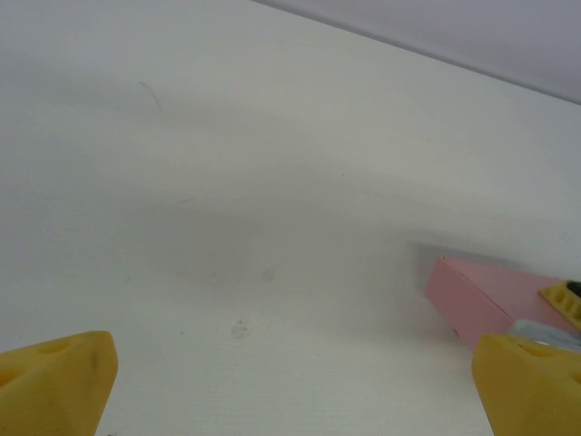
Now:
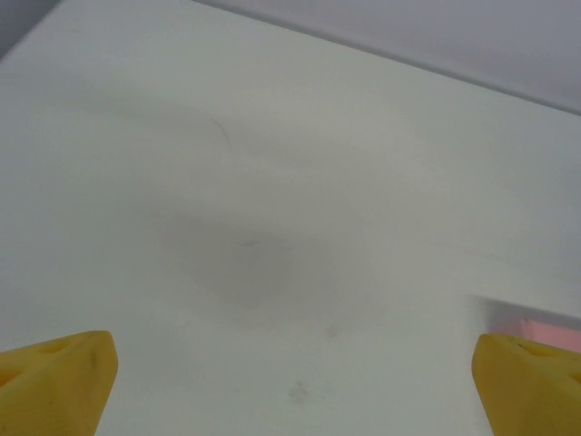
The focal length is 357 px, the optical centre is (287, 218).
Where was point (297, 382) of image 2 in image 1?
[238, 321]
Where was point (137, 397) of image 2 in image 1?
hidden
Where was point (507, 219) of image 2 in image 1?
[430, 170]
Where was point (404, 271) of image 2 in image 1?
[337, 218]
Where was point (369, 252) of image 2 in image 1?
[304, 203]
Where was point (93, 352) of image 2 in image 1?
on the gripper
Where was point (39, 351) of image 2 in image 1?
on the gripper
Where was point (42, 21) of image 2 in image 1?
out of view
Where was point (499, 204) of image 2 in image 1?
[424, 157]
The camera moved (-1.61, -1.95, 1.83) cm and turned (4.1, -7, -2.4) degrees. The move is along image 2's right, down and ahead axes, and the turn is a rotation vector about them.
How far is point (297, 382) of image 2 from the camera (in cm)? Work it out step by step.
In image 1: (238, 321)
Lens distortion: small
Corrected for the turn = (238, 321) rotated by (-4.1, 7, 2.4) degrees = (276, 347)
Shift in y = 347 - 382 = -35 px
Pixels from centre = 347 - 218 = 129 px
Depth = (focal length * move down - pixels from centre * move ahead) / shift = (357 * (-1.95) - 129 * 1.83) / (-35) = (-696.15 - 236.07) / (-35) = -932.22 / (-35) = 26.6 cm
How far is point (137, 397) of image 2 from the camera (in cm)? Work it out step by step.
In image 1: hidden, so can't triangulate
Estimated depth ≈ 23.7 cm
